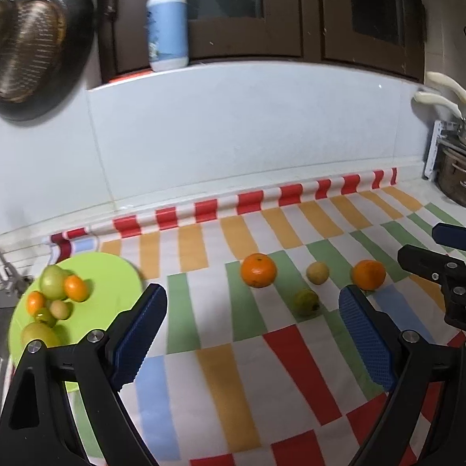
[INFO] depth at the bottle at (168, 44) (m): 0.26
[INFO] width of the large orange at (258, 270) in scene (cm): 4
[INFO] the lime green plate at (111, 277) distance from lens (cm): 28
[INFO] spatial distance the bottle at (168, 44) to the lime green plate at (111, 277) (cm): 34
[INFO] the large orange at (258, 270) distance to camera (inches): 11
